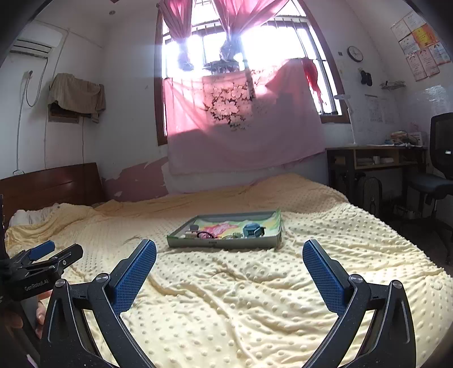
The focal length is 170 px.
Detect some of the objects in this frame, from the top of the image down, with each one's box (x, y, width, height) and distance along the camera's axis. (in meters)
1. pink floral curtain: [164, 59, 161, 116]; 1.352 m
2. white desk lamp: [334, 94, 24, 52]; 1.004 m
3. beige cloth: [7, 174, 446, 194]; 0.248 m
4. black backpack: [354, 176, 28, 42]; 0.873 m
5. gray shallow tray: [167, 211, 114, 38]; 0.512 m

